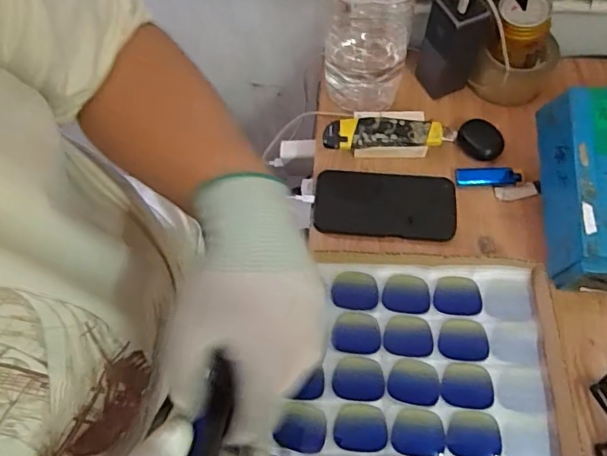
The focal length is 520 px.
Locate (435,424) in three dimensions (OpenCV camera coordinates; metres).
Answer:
(0.126, 0.187, 0.498)

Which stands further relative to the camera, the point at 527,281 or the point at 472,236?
the point at 472,236

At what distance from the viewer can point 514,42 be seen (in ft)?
2.01

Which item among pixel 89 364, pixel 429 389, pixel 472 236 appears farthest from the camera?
pixel 472 236

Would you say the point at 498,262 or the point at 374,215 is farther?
the point at 374,215

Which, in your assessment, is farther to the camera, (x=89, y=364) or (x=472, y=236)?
(x=472, y=236)

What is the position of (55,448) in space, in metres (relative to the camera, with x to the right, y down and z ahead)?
(-0.163, 0.145, 0.342)

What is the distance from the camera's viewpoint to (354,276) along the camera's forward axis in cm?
56.2

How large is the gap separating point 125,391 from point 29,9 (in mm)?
252

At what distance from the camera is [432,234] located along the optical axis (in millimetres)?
603

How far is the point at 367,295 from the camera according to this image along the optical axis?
553mm

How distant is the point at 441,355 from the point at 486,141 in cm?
27.8

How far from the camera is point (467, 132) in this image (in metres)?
0.65

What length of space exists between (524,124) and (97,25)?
555 mm

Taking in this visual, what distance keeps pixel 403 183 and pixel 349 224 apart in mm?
86

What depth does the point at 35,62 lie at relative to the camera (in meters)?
0.30

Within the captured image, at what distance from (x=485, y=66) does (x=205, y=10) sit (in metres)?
0.39

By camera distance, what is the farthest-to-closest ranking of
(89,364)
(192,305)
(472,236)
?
1. (472,236)
2. (89,364)
3. (192,305)

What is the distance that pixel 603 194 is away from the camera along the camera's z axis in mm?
510

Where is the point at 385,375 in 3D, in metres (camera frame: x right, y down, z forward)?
(0.082, 0.146, 0.518)

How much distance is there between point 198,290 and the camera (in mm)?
284

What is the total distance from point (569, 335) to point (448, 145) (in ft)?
0.85

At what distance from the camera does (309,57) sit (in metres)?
0.78
